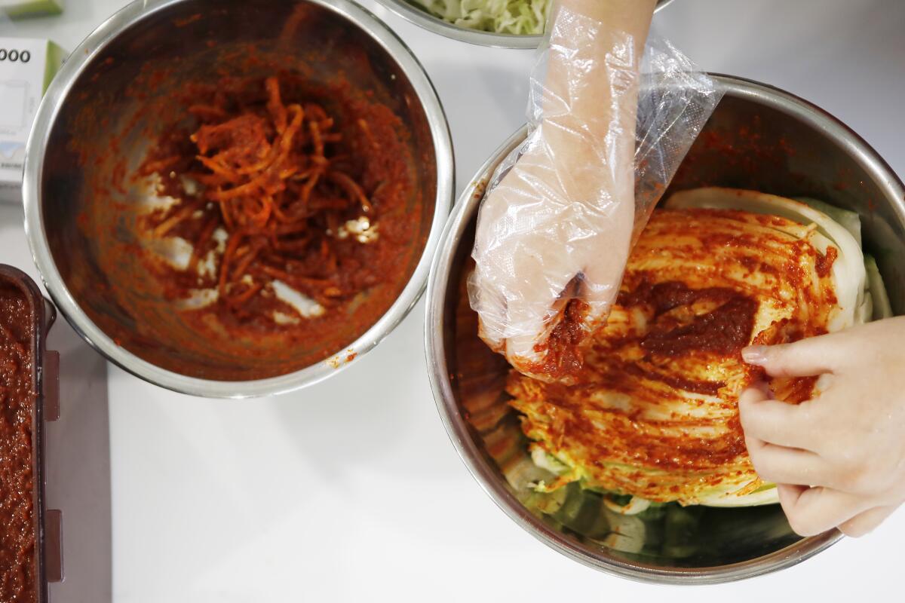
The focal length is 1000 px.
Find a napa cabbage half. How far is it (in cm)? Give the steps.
Pixel: (727, 492)
Edges: (544, 503), (857, 218)
Size in pixels = √((857 - 544)² + (503 - 218)²) = 423 px
Real size ≈ 26.0 cm
Depth = focal length × real size / size in pixels = 1000 × 26.0 / 423 = 61.5 cm
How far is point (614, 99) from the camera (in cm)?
51.6
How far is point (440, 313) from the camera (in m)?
0.571
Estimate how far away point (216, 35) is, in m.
0.659
